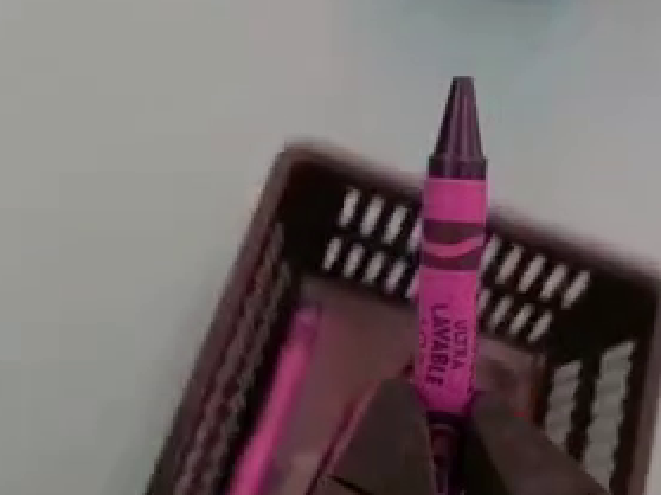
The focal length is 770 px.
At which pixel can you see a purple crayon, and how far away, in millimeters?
(448, 245), 95 millimeters

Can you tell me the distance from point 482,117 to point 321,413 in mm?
126

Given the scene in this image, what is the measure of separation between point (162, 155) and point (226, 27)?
56mm

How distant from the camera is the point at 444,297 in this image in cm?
9.6

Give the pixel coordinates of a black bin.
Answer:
(226, 413)

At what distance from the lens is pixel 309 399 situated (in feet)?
0.764

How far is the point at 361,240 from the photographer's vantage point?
0.764 feet

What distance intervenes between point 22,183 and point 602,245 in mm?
195

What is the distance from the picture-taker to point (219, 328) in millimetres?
185

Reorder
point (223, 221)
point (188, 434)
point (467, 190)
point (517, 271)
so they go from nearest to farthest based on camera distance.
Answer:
point (467, 190) → point (188, 434) → point (517, 271) → point (223, 221)

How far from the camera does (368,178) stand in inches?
8.11

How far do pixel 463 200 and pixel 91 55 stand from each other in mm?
211

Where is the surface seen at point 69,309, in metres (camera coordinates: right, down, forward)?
(-0.078, 0.019, 0.236)

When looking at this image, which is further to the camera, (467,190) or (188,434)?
(188,434)

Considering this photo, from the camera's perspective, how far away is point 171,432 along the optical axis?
177 mm

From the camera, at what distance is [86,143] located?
0.258 meters

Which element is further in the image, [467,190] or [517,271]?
[517,271]

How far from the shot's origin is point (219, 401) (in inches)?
7.66

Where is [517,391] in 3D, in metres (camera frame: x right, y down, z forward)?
(0.059, 0.046, 0.237)
